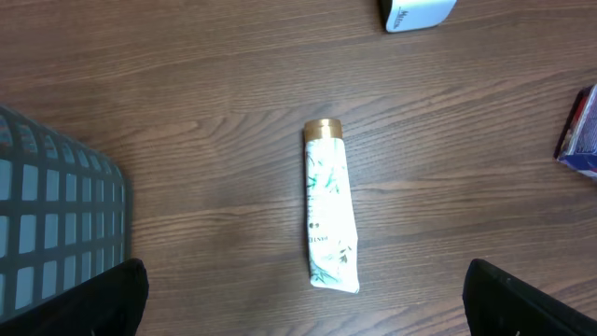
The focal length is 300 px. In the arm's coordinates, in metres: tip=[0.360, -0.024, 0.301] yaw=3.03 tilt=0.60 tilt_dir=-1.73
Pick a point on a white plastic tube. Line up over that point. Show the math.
White plastic tube: at (330, 215)
Where the gripper would land: (291, 228)
Gap right in the picture ≈ 0.045 m
Gap up in the picture ≈ 0.018 m
Picture right, in the arm's axes = (cos(yaw), sin(yaw)) = (cos(3.03), sin(3.03)) = (-0.994, 0.111)
Picture up, in the arm's axes = (-sin(yaw), cos(yaw)) = (-0.111, -0.994)
Move = gap right × picture right + gap up × picture up = 0.045 × (-0.994, 0.111) + 0.018 × (-0.111, -0.994) = (-0.047, -0.013) m
Target = tip + move = (0.360, -0.024) + (-0.047, -0.013) = (0.313, -0.037) m
Length of the move = √((-0.047)² + (-0.013)²) = 0.049 m
Already lined up (within 0.02 m)? 0.049 ≥ 0.02, so no
